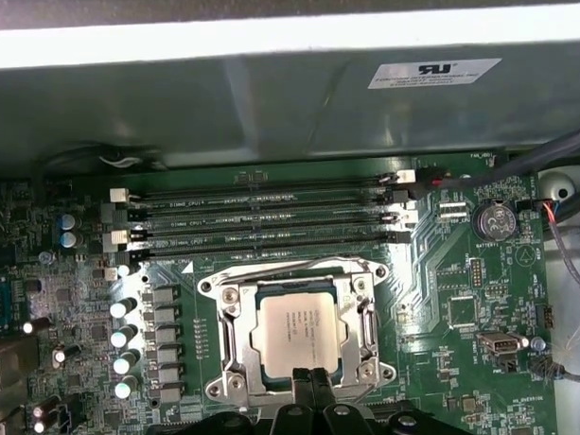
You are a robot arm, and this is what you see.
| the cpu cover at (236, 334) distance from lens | 0.19 m |
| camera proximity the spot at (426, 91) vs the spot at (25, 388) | The spot at (426, 91) |
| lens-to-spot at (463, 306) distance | 0.21 m |
